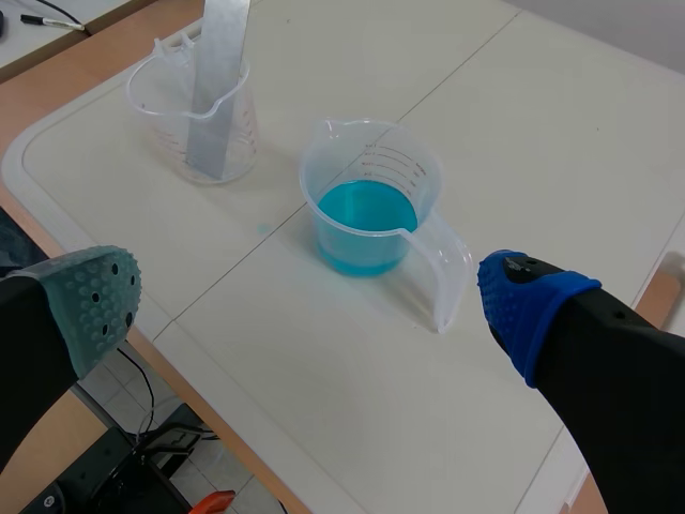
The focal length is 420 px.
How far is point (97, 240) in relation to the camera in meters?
0.349

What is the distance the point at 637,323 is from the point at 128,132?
17.67 inches

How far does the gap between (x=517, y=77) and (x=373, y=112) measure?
0.560 feet

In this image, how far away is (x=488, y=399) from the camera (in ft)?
0.952

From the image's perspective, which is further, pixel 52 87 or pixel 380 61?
pixel 52 87

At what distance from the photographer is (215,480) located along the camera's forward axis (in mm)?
1003

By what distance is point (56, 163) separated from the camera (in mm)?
389

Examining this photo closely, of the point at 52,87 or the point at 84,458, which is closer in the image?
the point at 84,458

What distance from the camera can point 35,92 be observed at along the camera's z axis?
75.4 centimetres

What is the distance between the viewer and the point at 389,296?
32.7 centimetres

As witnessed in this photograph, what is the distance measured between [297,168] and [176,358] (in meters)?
0.194

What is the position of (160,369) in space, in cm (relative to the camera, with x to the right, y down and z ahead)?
(-13.4, 8.2, 29.6)

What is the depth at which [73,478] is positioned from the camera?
42.7cm

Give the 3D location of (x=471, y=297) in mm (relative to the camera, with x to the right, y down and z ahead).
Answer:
(96, 33, 327)

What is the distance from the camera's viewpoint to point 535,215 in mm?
366

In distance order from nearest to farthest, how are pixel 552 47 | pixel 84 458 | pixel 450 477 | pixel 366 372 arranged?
pixel 450 477, pixel 366 372, pixel 84 458, pixel 552 47

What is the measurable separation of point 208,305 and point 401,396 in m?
0.159

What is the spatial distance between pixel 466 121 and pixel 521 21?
0.637 feet

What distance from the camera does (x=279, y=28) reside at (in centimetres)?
49.4

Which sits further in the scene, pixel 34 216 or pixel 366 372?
pixel 34 216

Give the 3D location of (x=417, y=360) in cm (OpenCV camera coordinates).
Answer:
(5.0, 7.6, 30.3)

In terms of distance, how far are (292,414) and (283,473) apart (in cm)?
3.6

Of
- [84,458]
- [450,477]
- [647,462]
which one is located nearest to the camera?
[647,462]
